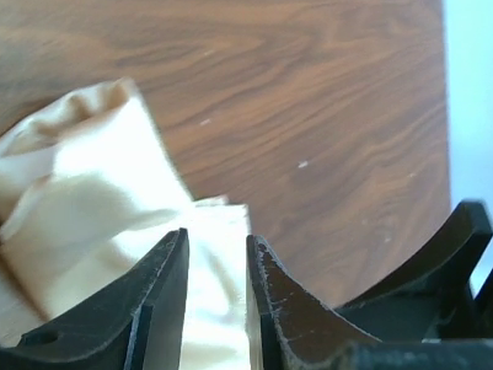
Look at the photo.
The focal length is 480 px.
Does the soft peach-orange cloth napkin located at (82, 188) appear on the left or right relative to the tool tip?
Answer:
left
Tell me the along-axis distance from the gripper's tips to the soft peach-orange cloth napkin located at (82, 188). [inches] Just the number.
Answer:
0.9
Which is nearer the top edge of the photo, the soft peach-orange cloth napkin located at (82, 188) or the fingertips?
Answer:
the soft peach-orange cloth napkin located at (82, 188)
